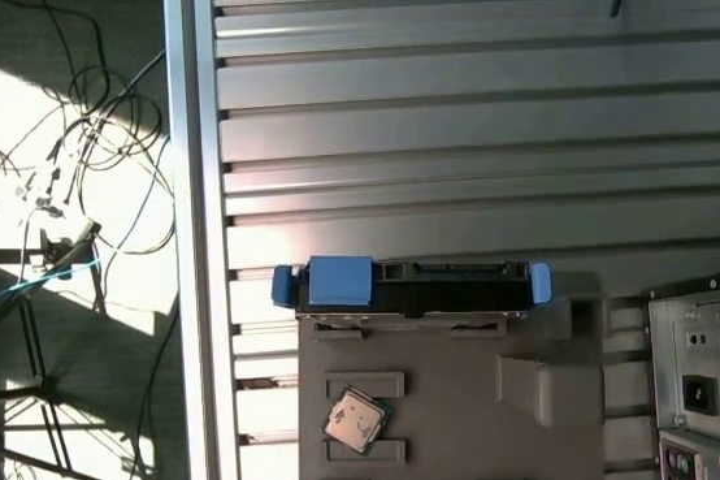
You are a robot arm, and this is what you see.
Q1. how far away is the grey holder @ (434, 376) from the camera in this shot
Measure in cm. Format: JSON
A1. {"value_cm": 36.7}

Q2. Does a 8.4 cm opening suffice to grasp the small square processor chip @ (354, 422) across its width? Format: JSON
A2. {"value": true}

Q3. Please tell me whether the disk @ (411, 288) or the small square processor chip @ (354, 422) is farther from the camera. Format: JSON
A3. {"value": "small square processor chip"}

